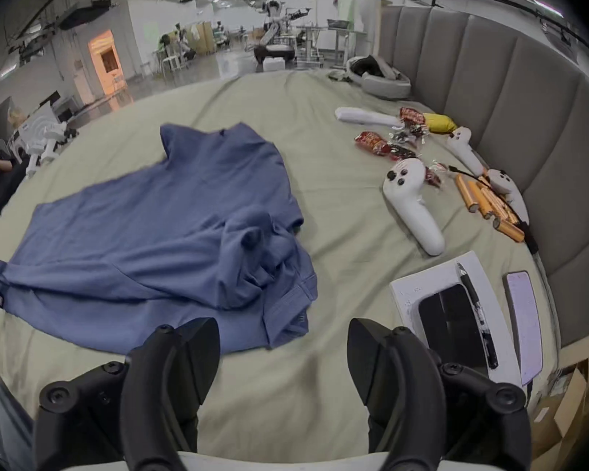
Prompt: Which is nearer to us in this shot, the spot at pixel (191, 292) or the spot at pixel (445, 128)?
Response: The spot at pixel (191, 292).

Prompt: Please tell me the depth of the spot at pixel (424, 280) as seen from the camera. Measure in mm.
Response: Approx. 194 mm.

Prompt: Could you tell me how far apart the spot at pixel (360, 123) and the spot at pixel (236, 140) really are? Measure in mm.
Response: Approx. 255 mm.

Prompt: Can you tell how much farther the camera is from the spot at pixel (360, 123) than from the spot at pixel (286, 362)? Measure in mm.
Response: Approx. 224 mm.

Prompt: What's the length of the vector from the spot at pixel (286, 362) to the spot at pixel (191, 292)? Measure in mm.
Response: Approx. 107 mm.

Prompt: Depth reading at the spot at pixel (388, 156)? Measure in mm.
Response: Approx. 313 mm.

